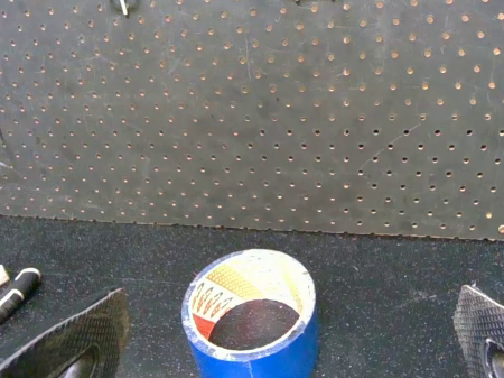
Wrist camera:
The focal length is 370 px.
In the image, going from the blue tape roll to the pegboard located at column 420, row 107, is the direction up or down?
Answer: Up
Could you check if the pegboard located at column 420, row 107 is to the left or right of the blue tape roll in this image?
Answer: Right
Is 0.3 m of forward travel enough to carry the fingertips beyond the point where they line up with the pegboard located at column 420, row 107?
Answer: Yes
